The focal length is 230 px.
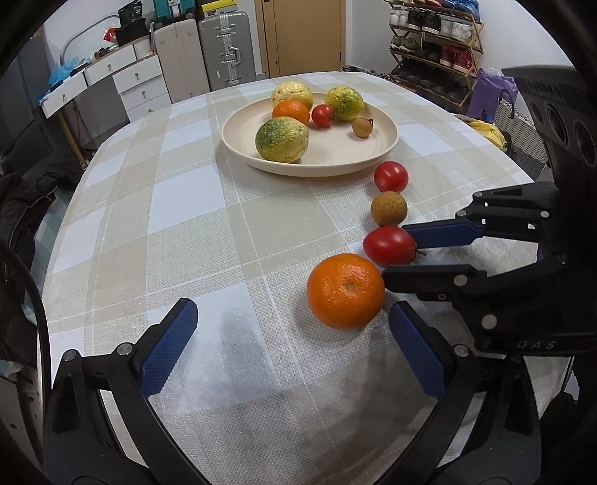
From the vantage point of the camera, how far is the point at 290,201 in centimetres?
18.8

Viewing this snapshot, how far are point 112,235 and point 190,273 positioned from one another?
111mm

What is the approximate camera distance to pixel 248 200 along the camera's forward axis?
0.192 m

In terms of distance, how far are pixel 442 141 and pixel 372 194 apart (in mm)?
183

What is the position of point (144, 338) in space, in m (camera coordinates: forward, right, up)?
(0.070, -0.059, -0.042)

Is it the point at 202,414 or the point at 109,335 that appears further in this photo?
the point at 109,335

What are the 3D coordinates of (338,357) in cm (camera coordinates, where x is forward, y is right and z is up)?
(11.2, 2.6, -6.9)

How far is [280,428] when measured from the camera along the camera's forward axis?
0.088 m

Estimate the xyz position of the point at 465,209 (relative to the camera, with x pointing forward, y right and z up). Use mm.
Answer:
(124, 118, 17)

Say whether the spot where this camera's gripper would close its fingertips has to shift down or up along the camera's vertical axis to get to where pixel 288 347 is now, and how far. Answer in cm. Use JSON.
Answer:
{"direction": "down", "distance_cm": 3.0}

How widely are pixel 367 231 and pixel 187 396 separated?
6.52 inches

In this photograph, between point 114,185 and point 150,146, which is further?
point 150,146

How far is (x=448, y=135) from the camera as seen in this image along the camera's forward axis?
267 millimetres

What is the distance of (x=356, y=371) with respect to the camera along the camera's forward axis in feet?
0.350

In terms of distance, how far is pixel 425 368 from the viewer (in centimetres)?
6.5

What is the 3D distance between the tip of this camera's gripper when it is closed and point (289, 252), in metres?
0.035

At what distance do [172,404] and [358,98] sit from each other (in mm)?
340

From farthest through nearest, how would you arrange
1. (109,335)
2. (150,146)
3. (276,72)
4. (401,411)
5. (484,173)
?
(276,72) > (150,146) > (484,173) > (109,335) > (401,411)

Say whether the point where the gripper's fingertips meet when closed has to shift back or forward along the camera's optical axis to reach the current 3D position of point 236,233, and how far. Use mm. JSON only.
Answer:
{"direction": "forward", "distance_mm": 39}

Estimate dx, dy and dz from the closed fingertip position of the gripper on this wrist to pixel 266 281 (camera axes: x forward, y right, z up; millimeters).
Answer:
(14, -17, 4)

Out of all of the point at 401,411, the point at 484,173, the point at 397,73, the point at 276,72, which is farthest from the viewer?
the point at 276,72

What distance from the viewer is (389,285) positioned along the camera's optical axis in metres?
0.126

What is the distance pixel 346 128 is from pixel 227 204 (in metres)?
0.174

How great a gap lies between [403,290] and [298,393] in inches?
3.29

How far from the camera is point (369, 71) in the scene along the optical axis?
64.30 inches

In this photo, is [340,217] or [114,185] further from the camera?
[114,185]

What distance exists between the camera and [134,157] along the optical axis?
26.7cm
